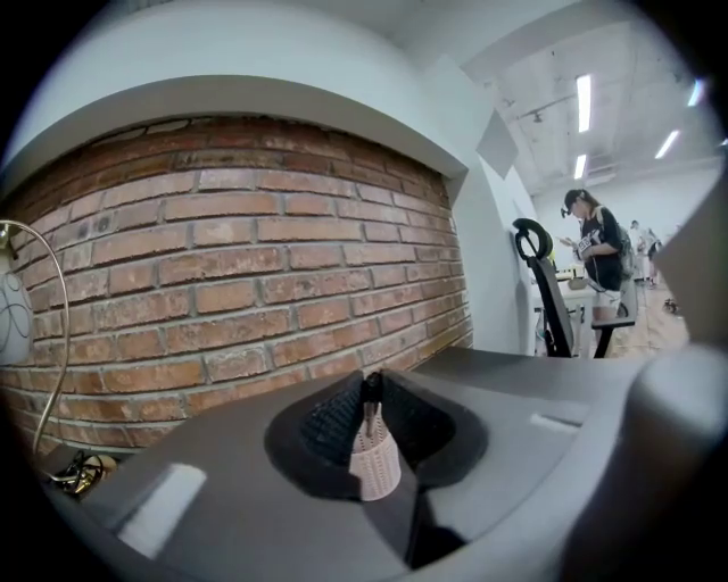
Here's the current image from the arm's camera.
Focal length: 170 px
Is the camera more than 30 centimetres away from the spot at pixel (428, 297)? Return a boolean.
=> true
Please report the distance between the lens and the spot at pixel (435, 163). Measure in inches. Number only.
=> 21
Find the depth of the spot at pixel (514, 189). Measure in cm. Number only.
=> 107
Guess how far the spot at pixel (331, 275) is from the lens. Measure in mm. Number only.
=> 356
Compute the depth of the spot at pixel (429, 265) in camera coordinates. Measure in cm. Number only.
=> 54
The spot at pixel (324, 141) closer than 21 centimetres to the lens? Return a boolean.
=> false
